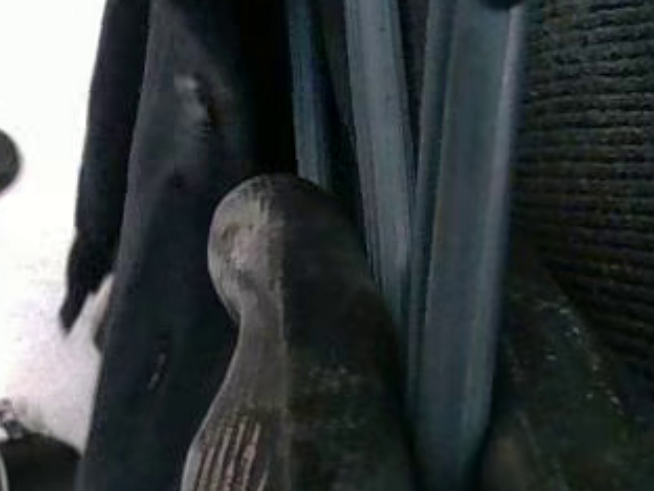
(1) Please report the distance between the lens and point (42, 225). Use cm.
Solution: Roughly 68.4 cm.
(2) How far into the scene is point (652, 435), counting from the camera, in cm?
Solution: It's roughly 6.0 cm from the lens.
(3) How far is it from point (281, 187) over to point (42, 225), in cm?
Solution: About 63.8 cm.
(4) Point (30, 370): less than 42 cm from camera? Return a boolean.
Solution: false
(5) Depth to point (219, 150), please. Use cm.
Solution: Its depth is about 12.0 cm.
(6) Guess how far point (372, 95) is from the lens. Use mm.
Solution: Looks like 88 mm.
